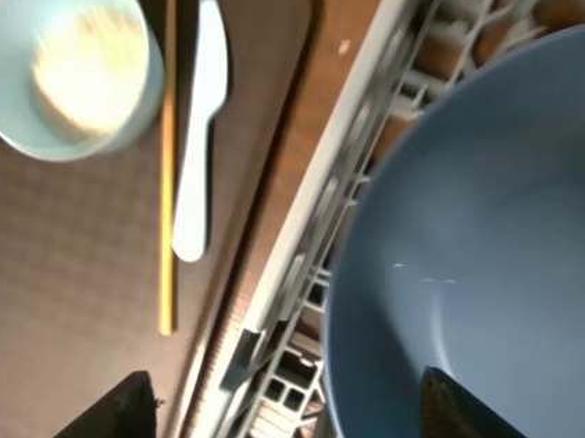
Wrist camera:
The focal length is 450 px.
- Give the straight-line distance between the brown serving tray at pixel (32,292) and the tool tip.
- 30.1 centimeters.
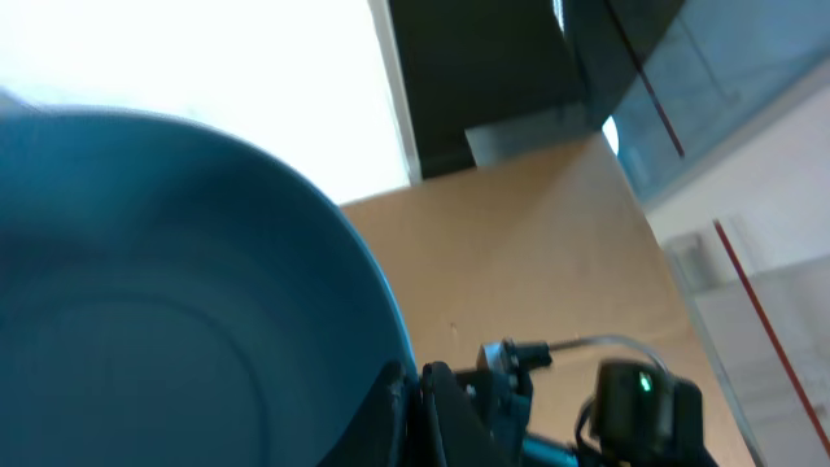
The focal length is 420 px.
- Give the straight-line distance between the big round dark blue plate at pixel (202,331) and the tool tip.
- 8.5 centimeters.
